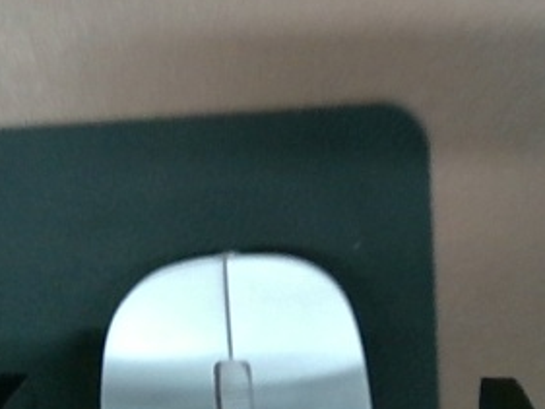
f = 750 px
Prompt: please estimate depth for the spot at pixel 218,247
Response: ~7.0 in.

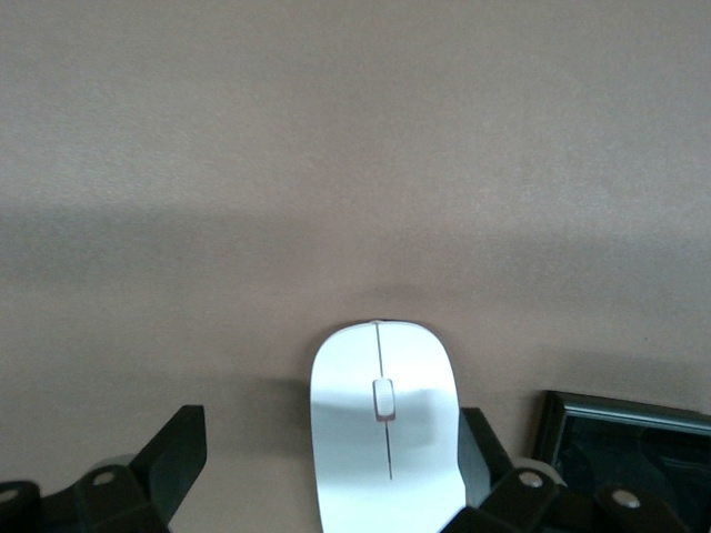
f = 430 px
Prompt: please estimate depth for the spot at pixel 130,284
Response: ~6.8 in.

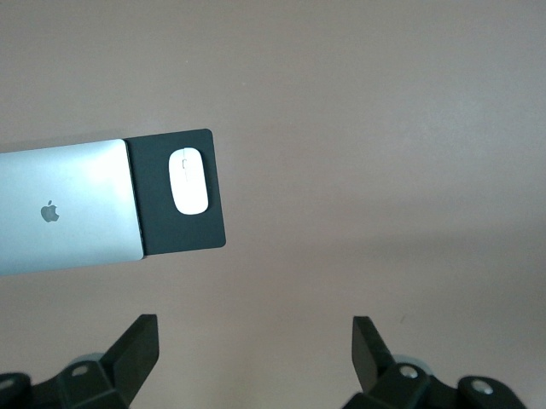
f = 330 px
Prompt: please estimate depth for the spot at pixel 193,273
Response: ~23.3 in.

